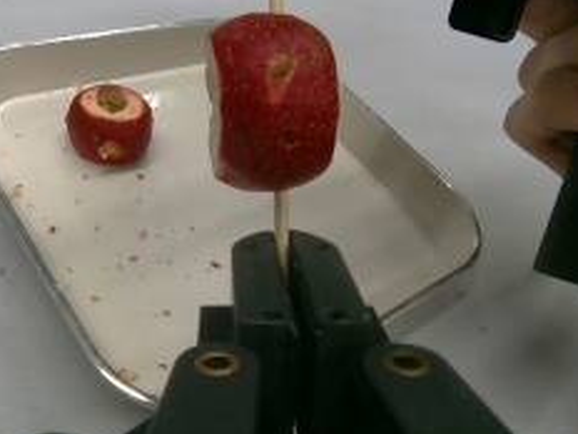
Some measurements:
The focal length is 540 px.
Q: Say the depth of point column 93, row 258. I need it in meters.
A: Around 0.155 m.
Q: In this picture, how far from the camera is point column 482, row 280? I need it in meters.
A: Around 0.214 m.
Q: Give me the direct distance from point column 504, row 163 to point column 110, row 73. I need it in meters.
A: Around 0.191 m.
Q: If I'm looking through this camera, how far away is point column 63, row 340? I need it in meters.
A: Around 0.138 m.
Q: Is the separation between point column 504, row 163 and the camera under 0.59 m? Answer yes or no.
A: Yes.
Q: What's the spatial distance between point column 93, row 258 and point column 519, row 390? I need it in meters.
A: Around 0.143 m.
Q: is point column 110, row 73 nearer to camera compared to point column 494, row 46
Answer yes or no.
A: Yes.
